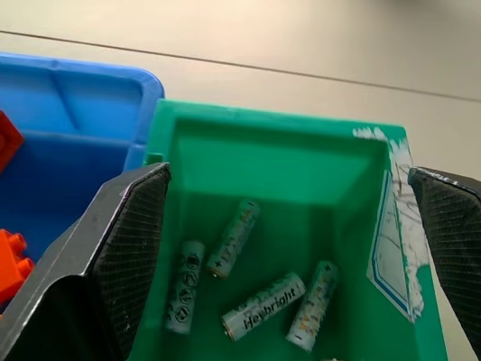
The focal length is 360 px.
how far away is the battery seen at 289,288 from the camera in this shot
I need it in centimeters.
18.9 centimeters

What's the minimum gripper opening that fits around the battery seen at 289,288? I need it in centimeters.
1.3 centimeters

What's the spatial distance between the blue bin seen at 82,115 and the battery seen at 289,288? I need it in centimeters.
15.7 centimeters

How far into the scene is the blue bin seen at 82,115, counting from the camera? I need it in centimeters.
21.6 centimeters

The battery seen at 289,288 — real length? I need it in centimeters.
4.7 centimeters

